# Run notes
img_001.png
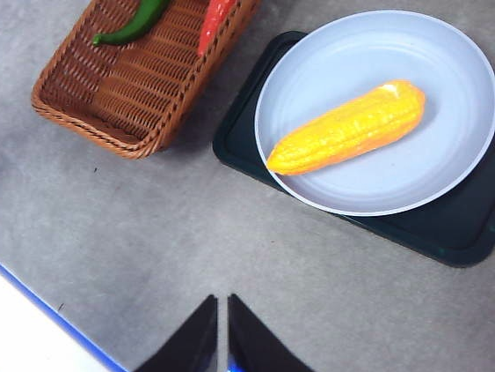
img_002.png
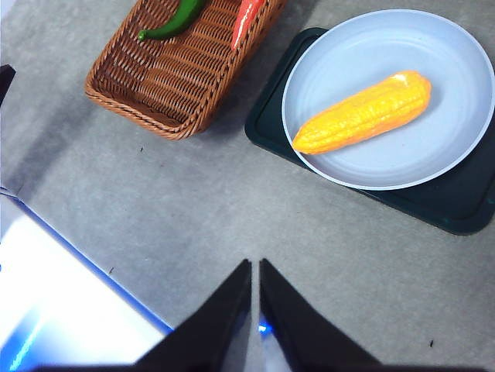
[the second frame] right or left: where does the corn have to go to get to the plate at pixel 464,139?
right
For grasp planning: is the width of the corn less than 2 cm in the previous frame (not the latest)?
no
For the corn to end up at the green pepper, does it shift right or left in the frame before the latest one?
left
